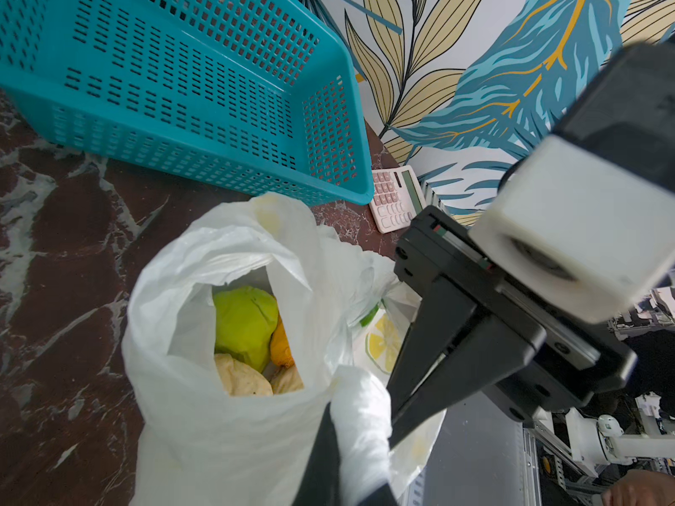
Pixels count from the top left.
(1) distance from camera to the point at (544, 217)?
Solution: About 6.2 cm.
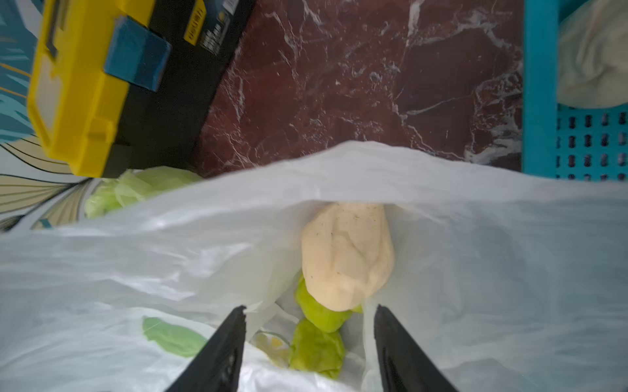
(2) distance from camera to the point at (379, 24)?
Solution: About 26.5 cm.
